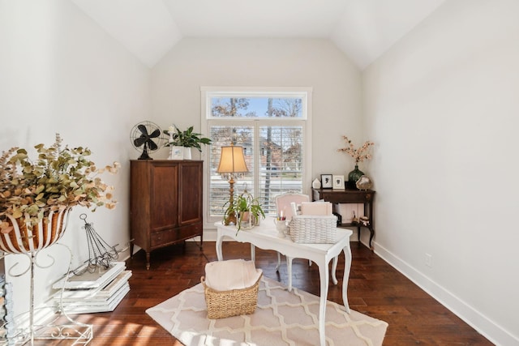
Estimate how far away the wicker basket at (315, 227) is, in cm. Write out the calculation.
Endpoints: (289, 229), (336, 229)
Actual span ≈ 34.9 cm
Apparent span = 336 − 289 = 47 px
Focal length ≈ 240 px
Distance from the camera = focal length × actual span ÷ apparent span = 240 × 34.9 ÷ 47 = 178.2 cm
